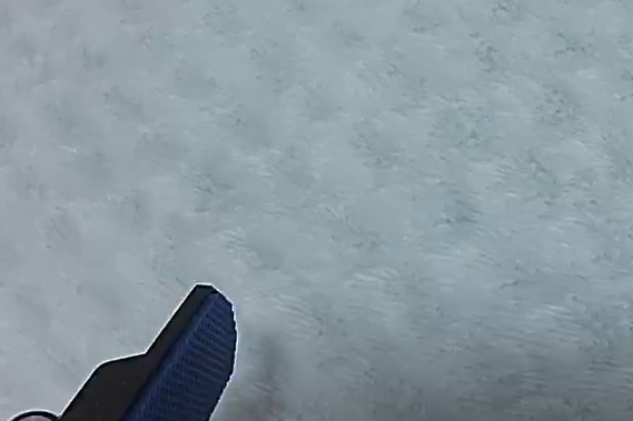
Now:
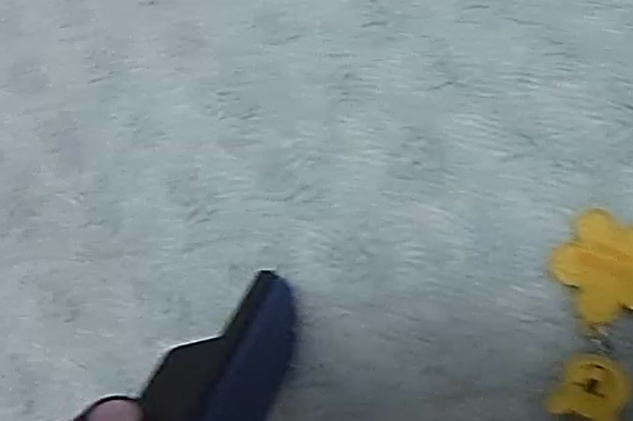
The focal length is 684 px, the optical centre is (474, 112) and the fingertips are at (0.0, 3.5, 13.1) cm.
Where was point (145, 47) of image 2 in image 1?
[306, 44]
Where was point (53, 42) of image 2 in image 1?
[212, 49]
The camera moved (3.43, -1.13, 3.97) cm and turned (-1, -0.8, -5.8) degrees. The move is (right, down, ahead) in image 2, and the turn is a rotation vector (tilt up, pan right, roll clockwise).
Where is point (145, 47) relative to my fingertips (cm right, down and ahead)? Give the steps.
Same point in image 1: (306, 44)
Lens distortion: too large to triangulate
Estimated depth ≈ 14.2 cm
Right of the camera ≈ -7.5 cm
Down from the camera ≈ -1.5 cm
Offset = (right, down, depth) - fingertips = (-7.5, -1.5, 14.2) - (0.0, 3.5, 13.1) = (-7.5, -5.0, 1.1) cm
Between the fingers? no
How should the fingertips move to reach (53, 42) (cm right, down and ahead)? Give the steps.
Same point in image 1: (212, 49)
Lens distortion: too large to triangulate
Estimated depth ≈ 14.4 cm
Right of the camera ≈ -10.3 cm
Down from the camera ≈ -1.7 cm
Offset = (right, down, depth) - fingertips = (-10.3, -1.7, 14.4) - (0.0, 3.5, 13.1) = (-10.3, -5.2, 1.3) cm
Between the fingers? no
